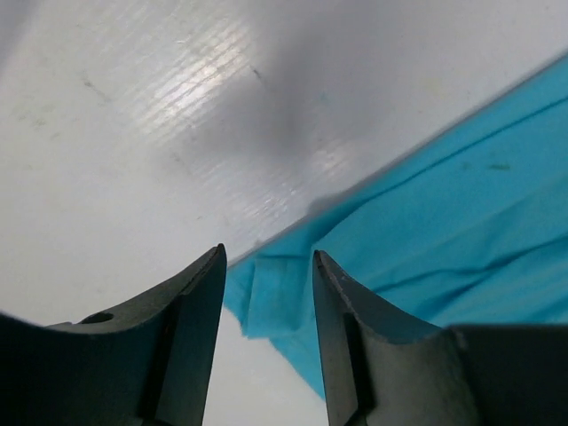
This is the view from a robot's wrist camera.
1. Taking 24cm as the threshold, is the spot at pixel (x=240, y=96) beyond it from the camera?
Nope
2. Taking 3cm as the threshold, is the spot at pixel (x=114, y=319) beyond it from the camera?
Yep
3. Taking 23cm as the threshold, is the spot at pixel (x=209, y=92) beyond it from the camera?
Nope
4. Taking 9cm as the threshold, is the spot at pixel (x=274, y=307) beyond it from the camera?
Yep
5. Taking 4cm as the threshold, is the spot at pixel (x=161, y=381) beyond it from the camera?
Yep
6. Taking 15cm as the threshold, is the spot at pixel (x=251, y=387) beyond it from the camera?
Yep
